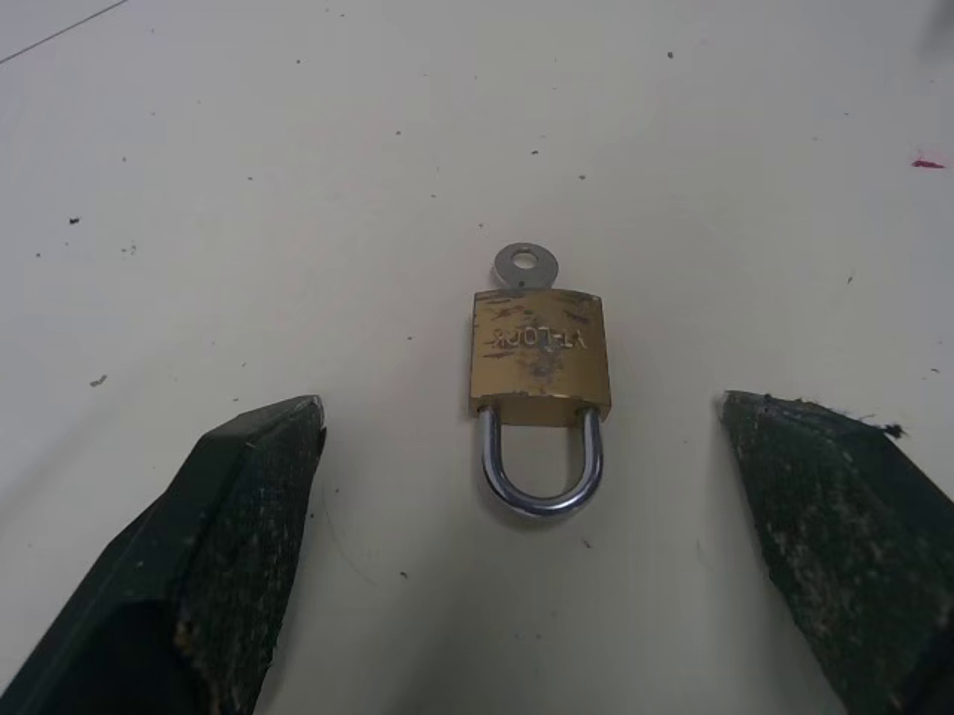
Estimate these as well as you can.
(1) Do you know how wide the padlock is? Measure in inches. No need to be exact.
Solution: About 1 inch.
